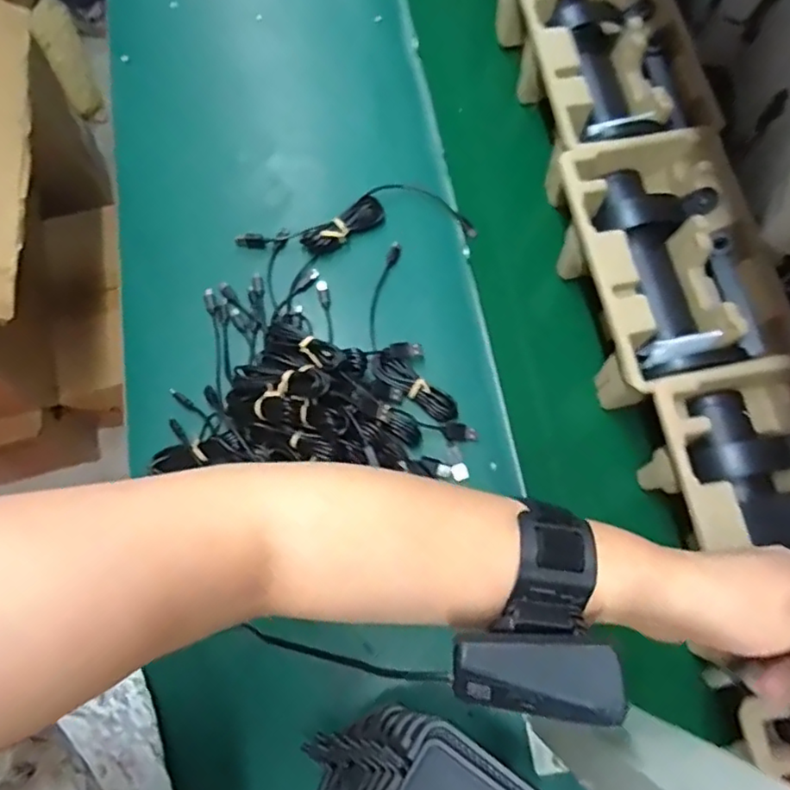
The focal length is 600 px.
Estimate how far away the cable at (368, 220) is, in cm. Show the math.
Opposite edges: (236, 245), (463, 215)
True size ≈ 23.5 cm
Size in pixels = √((463 - 236)² + (245 - 215)²) = 229 px
Depth = focal length · true size / size in pixels = 600 · 23.5 / 229 = 61.6 cm
